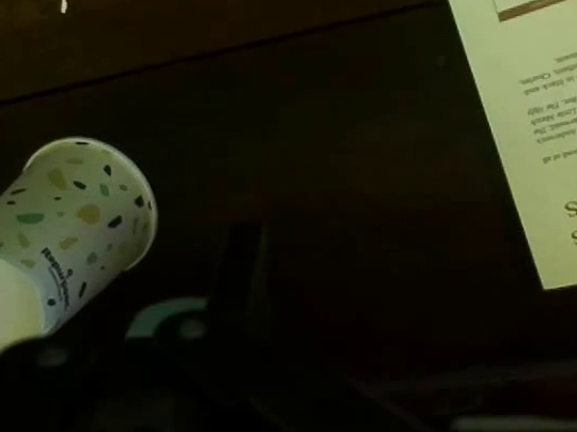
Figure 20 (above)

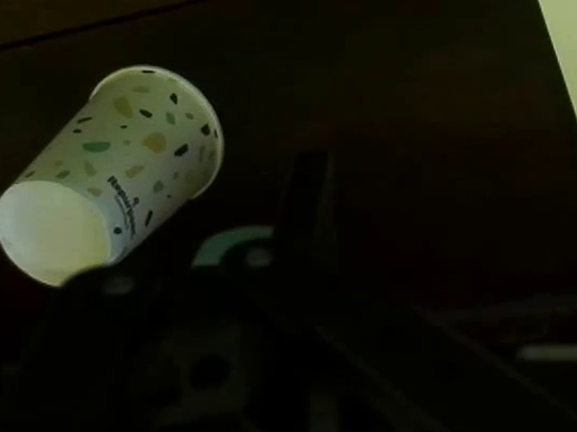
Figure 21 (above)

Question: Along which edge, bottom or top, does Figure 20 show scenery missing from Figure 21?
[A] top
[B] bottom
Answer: A

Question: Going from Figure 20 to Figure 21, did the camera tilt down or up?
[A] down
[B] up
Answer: A

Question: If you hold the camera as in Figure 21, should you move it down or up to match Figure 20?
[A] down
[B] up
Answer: B

